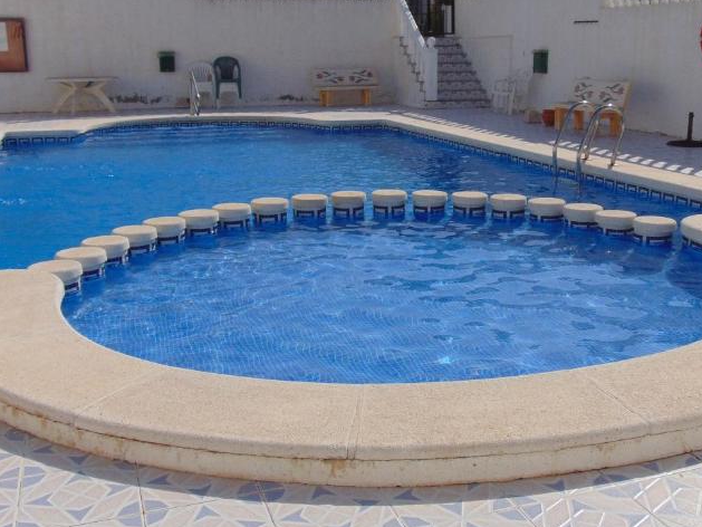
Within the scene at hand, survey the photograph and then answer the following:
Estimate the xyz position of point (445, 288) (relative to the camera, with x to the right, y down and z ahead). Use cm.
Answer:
(79, 21, 694)

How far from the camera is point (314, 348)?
5657 millimetres

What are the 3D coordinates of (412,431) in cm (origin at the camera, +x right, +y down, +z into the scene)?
(25, 67, 337)

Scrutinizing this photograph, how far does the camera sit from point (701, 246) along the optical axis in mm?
7153

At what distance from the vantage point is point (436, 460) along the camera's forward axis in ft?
10.7

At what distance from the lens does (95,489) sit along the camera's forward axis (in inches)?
129

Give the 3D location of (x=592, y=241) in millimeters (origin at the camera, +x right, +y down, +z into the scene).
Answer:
(2344, -212, 8076)

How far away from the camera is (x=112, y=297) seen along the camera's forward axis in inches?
264

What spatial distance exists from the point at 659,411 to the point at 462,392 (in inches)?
33.3

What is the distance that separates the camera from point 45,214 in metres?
9.48

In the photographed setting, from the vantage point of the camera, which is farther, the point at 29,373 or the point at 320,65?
the point at 320,65

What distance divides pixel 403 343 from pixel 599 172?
17.6 ft

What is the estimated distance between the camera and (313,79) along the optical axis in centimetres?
1996

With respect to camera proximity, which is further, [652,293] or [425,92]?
[425,92]

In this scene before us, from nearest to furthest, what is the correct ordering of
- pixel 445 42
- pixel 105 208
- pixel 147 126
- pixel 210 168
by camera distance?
pixel 105 208 < pixel 210 168 < pixel 147 126 < pixel 445 42

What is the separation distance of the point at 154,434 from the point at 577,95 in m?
12.6

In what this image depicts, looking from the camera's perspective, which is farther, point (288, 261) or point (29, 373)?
point (288, 261)

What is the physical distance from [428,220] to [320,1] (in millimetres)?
12240

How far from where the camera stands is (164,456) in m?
3.44

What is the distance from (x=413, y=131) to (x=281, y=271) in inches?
327

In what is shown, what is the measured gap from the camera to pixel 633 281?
694 cm

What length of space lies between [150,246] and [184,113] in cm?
1088

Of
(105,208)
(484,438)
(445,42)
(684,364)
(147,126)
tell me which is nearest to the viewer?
(484,438)
